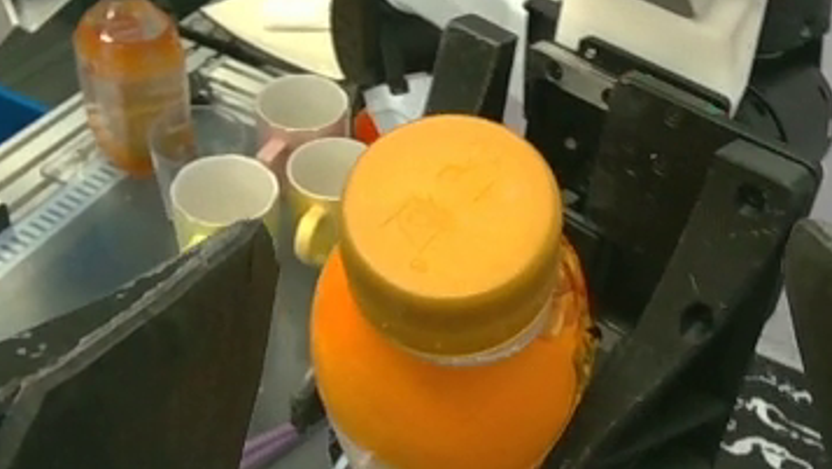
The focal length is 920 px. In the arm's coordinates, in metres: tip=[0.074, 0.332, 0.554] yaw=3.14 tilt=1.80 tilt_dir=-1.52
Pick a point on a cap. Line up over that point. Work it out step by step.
Cap: pixel (448, 246)
Where the gripper would land: (509, 282)
Error right in the picture ≈ -0.011 m
Error up in the picture ≈ 0.004 m
Picture right, in the arm's axes = (cos(yaw), sin(yaw)) = (cos(3.14), sin(3.14)) = (-1.000, 0.002)
Picture up, in the arm's axes = (-sin(yaw), cos(yaw)) = (-0.002, -1.000)
Move = error right × picture right + error up × picture up = -0.011 × (-1.000, 0.002) + 0.004 × (-0.002, -1.000) = (0.011, -0.004) m
New position = tip + move = (0.074, 0.332) + (0.011, -0.004) = (0.085, 0.328) m
Length of the move = √(0.011² + (-0.004)²) = 0.012 m
Lined up to begin with (within 0.02 m)? 0.012 < 0.02, so yes
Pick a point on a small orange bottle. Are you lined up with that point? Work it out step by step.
Small orange bottle: pixel (448, 309)
Where the gripper would land: (509, 282)
Error right in the picture ≈ -0.010 m
Error up in the picture ≈ -0.005 m
Picture right, in the arm's axes = (cos(yaw), sin(yaw)) = (cos(3.14), sin(3.14)) = (-1.000, 0.002)
Picture up, in the arm's axes = (-sin(yaw), cos(yaw)) = (-0.002, -1.000)
Move = error right × picture right + error up × picture up = -0.010 × (-1.000, 0.002) + (-0.005) × (-0.002, -1.000) = (0.010, 0.005) m
New position = tip + move = (0.074, 0.332) + (0.010, 0.005) = (0.084, 0.337) m
Length of the move = √(0.010² + 0.005²) = 0.011 m
Lined up (within 0.02 m)? 0.011 < 0.02, so yes
